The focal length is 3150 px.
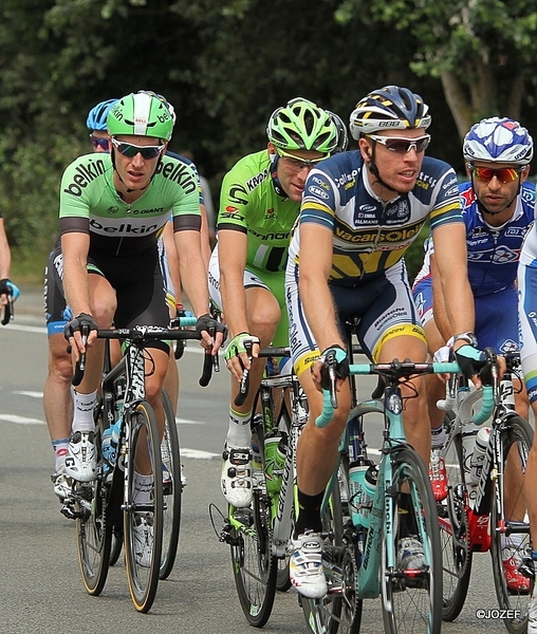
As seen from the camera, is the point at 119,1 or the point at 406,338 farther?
the point at 119,1

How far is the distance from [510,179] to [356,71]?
37655 millimetres

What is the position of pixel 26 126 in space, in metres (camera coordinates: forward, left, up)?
(73.19, 5.61, 4.43)

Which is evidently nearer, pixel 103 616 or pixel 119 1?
pixel 103 616

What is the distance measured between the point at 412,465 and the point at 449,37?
31.8m

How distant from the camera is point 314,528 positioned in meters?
11.6

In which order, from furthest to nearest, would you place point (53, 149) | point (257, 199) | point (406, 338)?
point (53, 149) > point (257, 199) > point (406, 338)

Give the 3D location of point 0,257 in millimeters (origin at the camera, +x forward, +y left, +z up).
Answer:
(18375, 1564, 349)

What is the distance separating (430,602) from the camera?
9695 millimetres

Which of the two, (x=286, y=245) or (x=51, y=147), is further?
(x=51, y=147)

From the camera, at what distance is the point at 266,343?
45.1 feet

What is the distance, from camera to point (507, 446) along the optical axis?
1196cm

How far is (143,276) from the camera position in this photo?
48.8 feet

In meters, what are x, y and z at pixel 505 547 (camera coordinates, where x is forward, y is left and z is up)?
(11.87, -0.89, -0.87)

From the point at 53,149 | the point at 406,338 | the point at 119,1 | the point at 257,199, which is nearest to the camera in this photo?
the point at 406,338

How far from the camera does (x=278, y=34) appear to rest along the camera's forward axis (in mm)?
51562

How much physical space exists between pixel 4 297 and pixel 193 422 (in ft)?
24.9

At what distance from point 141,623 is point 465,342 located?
2487 mm

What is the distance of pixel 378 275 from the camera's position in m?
12.2

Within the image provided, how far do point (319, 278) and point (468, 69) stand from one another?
33718mm

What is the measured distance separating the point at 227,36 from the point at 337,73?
8.07 feet

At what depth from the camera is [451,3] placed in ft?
130

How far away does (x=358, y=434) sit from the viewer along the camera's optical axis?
11320mm
